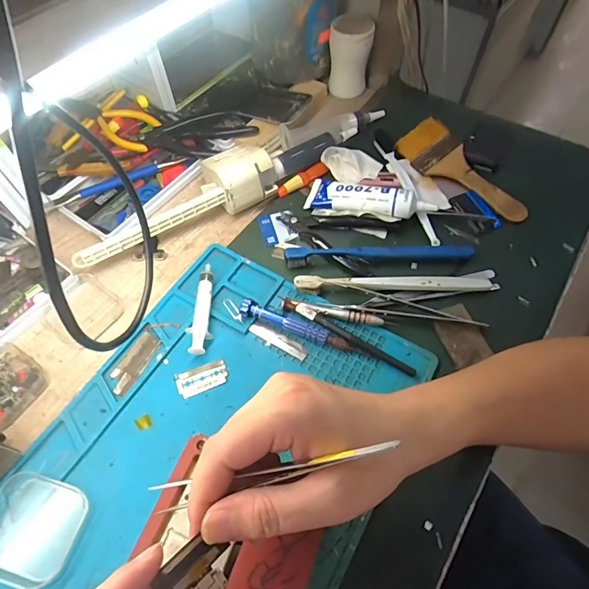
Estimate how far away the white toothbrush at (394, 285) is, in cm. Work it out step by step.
Edge pixels: (293, 282), (497, 285)
Actual size across the line of sight ≈ 19.4 cm
Apparent size = √((497 − 293)² + (285 − 282)²) = 204 px
Focal length ≈ 400 px
Depth = focal length × actual size ÷ apparent size = 400 × 19.4 ÷ 204 = 38.0 cm
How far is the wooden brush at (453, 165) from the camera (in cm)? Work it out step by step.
Edge pixels: (420, 122), (520, 222)
Actual size across the line of sight ≈ 16.0 cm
Apparent size = √((520 − 420)² + (222 − 122)²) = 141 px
Depth = focal length × actual size ÷ apparent size = 400 × 16.0 ÷ 141 = 45.4 cm
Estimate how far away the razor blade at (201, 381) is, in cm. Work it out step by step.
Edge pixels: (176, 388), (227, 370)
Actual size across the line of sight ≈ 4.7 cm
Apparent size = √((227 − 176)² + (388 − 370)²) = 54 px
Depth = focal length × actual size ÷ apparent size = 400 × 4.7 ÷ 54 = 34.8 cm
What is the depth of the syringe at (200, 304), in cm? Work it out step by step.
Edge pixels: (205, 265), (201, 355)
Actual size across the line of sight ≈ 8.3 cm
Apparent size = √((205 − 201)² + (355 − 265)²) = 90 px
Depth = focal length × actual size ÷ apparent size = 400 × 8.3 ÷ 90 = 36.9 cm
